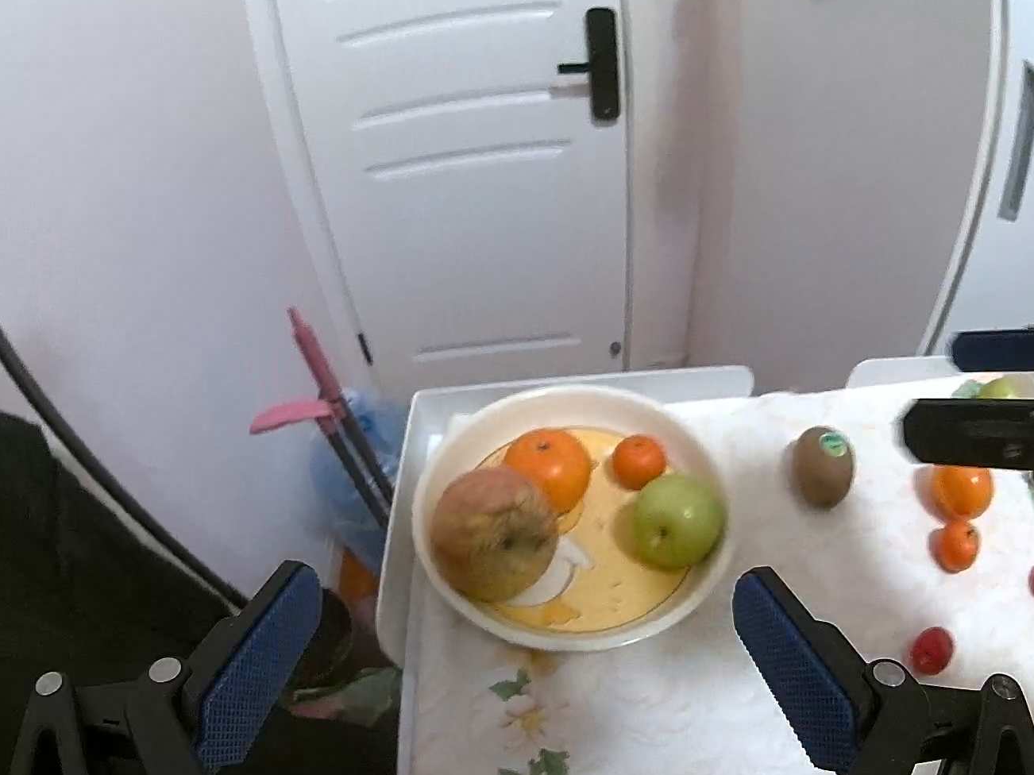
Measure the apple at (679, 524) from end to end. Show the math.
True size ≈ 5.3 cm
Opposite edges: (679, 474), (679, 568)
Size in the image = 568 - 474 = 94 px
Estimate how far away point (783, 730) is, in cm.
20.0
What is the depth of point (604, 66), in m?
0.818
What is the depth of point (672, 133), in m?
0.937
